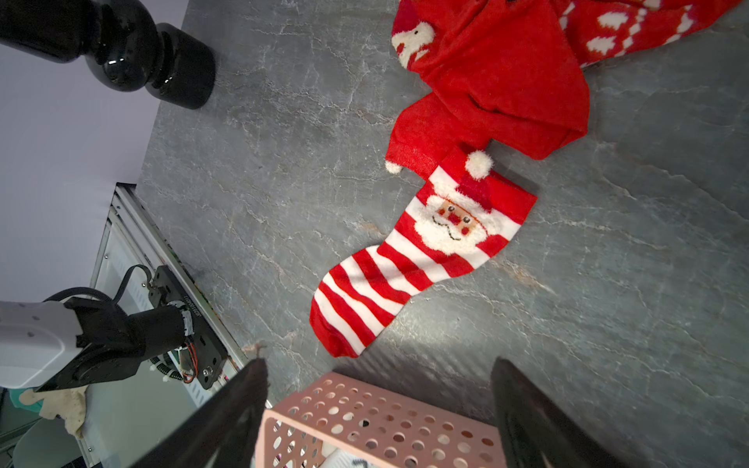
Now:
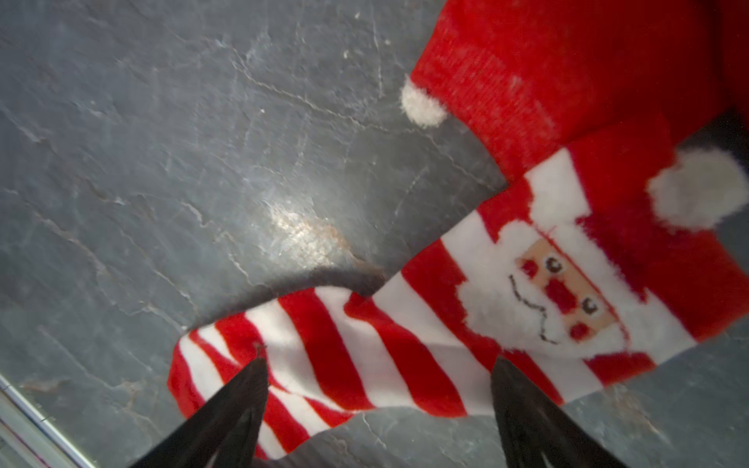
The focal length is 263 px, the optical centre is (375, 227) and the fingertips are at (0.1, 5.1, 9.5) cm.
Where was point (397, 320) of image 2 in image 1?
[398, 252]
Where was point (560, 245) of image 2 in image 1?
[453, 200]
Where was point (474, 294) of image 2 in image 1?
[421, 227]
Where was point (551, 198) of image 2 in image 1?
[440, 183]
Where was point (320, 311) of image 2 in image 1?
[368, 256]
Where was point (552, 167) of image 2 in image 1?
[436, 172]
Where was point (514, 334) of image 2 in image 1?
[441, 240]
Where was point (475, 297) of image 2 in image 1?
[422, 228]
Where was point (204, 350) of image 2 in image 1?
[324, 292]
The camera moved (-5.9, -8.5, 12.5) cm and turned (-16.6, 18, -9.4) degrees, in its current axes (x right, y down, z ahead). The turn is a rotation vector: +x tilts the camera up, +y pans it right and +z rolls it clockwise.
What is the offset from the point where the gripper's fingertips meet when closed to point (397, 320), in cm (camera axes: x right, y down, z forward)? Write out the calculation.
In image 1: (398, 252)
Lens distortion: small
Without the rotation = (398, 252) rotated by (16.6, -18, 9.4) degrees = (316, 171)
Shift in y = 171 − 320 = -149 px
Pixels from centre = 171 − 227 = -56 px
Depth = (focal length × move down − pixels from centre × move ahead) / shift = (263 × (-8.5) − (-56) × 12.5) / (-149) = (-2235.5 − (-700)) / (-149) = -1535.5 / (-149) = 10.3 cm
Right of the camera ≈ 0.8 cm
Down from the camera ≈ 3.4 cm
Offset = (right, down, depth) − fingertips = (0.8, 3.4, 10.3) − (0.1, 5.1, 9.5) = (0.7, -1.7, 0.8) cm
Between the fingers? maybe
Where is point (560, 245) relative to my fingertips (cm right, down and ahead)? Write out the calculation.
In image 1: (453, 200)
Lens distortion: small
Without the rotation = (453, 200) rotated by (16.6, -18, 9.4) degrees = (380, 128)
Shift in x = 380 − 560 = -180 px
Pixels from centre = 380 − 375 = 5 px
Depth = (focal length × move right − pixels from centre × move ahead) / shift = (263 × (-5.9) − 5 × 12.5) / (-180) = (-1551.7 − 62.5) / (-180) = -1614.2 / (-180) = 9.0 cm
Right of the camera = (x − centre x) × depth / focal length = (560 − 375) × 9.0 / 263 = 6.3 cm
Down from the camera = (y − centre y) × depth / focal length = (245 − 227) × 9.0 / 263 = 0.6 cm
Offset = (right, down, depth) − fingertips = (6.3, 0.6, 9.0) − (0.1, 5.1, 9.5) = (6.2, -4.5, -0.5) cm
Between the fingers? no
